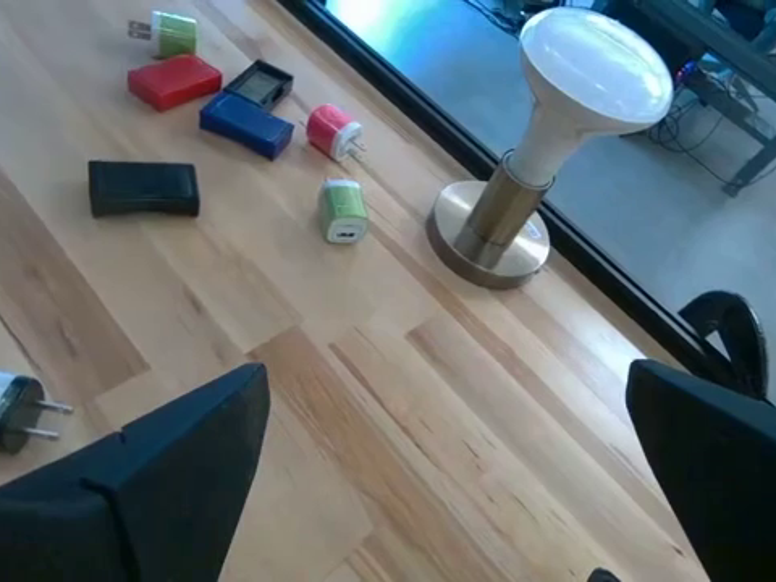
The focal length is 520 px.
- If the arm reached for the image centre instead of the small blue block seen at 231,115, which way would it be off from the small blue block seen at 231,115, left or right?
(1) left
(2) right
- 2
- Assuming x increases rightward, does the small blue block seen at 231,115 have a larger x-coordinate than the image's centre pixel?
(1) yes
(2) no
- 2
